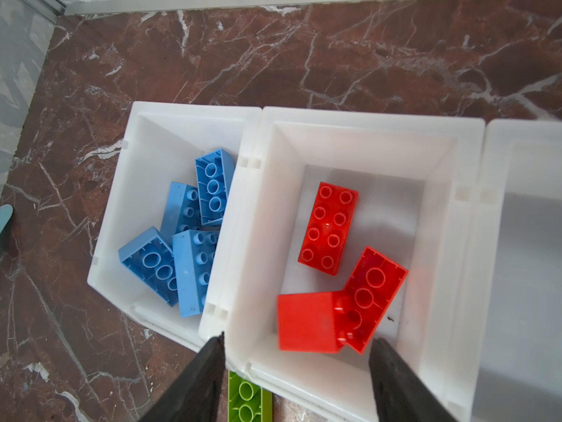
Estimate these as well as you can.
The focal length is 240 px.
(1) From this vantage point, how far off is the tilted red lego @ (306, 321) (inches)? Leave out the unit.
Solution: 6.6
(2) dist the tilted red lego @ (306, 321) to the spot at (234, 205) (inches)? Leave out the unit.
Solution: 3.6
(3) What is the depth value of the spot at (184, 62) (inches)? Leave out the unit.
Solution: 11.8
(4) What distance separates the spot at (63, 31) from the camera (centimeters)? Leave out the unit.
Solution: 41.3
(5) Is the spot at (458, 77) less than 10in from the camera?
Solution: yes
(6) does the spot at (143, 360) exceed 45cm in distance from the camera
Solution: no
